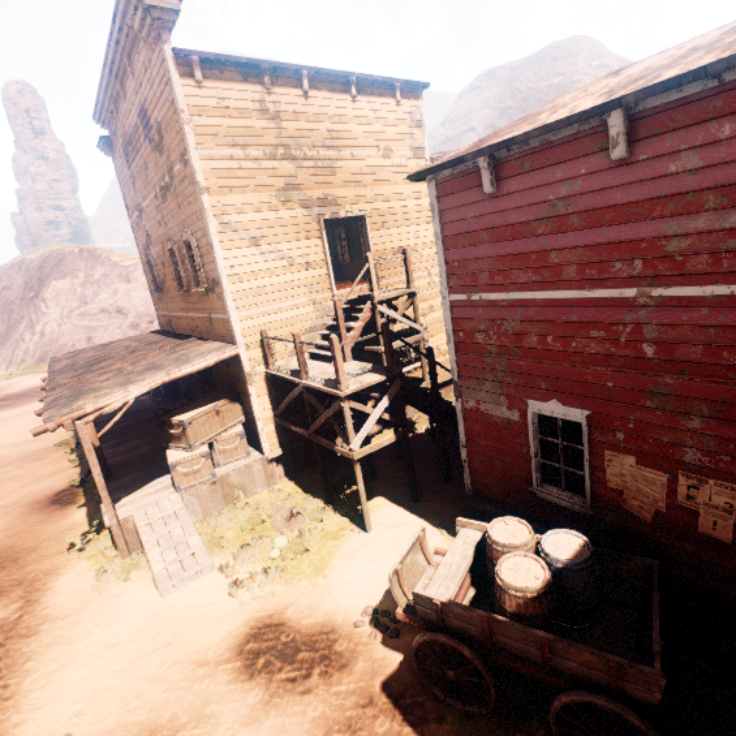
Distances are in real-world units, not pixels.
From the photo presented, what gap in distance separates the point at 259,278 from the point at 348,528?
6.76 m

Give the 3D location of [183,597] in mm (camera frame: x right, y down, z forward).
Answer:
(-3701, 4566, 8527)

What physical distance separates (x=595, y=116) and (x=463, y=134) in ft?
276

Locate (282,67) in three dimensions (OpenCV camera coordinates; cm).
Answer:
(-225, -787, 1063)

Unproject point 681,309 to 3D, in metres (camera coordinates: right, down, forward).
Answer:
(3.54, -0.67, 4.66)

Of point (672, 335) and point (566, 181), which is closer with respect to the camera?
point (672, 335)

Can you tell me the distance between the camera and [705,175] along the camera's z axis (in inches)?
163

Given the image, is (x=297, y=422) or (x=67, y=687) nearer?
(x=67, y=687)

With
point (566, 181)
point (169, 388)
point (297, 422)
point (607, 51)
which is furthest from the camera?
point (607, 51)

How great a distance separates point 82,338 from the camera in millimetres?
47088

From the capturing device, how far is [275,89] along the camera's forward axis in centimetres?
1083

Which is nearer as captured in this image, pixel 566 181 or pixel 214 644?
pixel 566 181

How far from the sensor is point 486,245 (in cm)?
644

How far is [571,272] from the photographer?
551 cm

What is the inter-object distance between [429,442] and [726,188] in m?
10.2

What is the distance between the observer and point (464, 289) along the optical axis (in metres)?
7.04

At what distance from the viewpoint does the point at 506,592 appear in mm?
5004

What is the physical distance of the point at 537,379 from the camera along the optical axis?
21.1 feet

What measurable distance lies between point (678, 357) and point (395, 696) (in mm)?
5833

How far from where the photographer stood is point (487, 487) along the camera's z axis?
8008 mm

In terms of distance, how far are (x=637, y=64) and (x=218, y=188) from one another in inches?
348

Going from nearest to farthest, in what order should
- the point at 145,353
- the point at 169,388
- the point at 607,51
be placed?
the point at 145,353 < the point at 169,388 < the point at 607,51

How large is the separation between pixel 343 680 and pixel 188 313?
11797 mm
